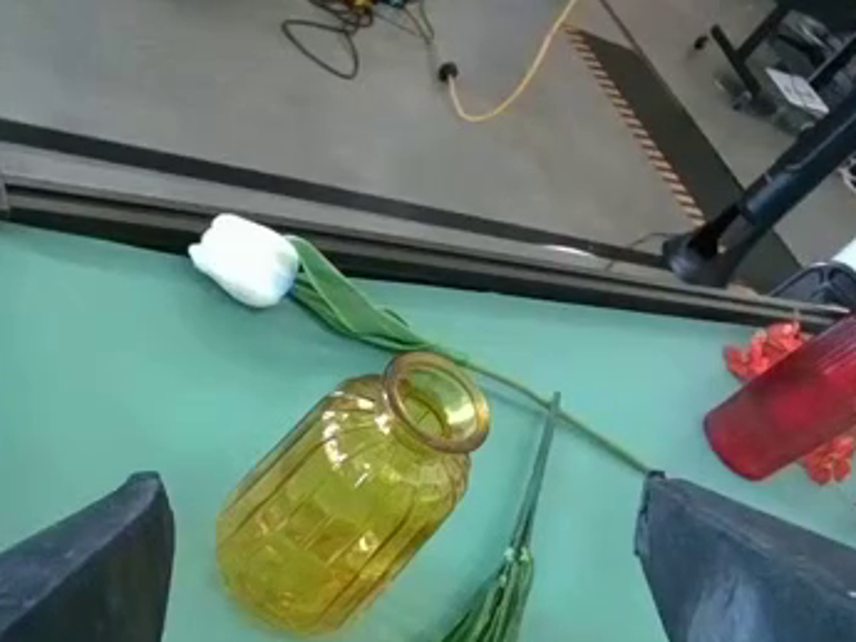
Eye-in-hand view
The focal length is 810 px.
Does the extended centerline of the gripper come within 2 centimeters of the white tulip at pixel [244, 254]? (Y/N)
N.

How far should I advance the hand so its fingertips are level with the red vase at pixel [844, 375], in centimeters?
That'd be 31.6 centimeters.

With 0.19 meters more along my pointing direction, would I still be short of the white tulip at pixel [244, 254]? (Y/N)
Y.

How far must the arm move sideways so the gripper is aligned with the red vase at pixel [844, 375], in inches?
Should be 10.4 inches right.

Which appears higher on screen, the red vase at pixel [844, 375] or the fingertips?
In the image, the red vase at pixel [844, 375] appears higher than the fingertips.

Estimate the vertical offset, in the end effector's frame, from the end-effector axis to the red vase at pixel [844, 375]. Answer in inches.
The gripper should go 3.8 inches down.

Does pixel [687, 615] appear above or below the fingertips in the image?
In the image, pixel [687, 615] is below the fingertips.

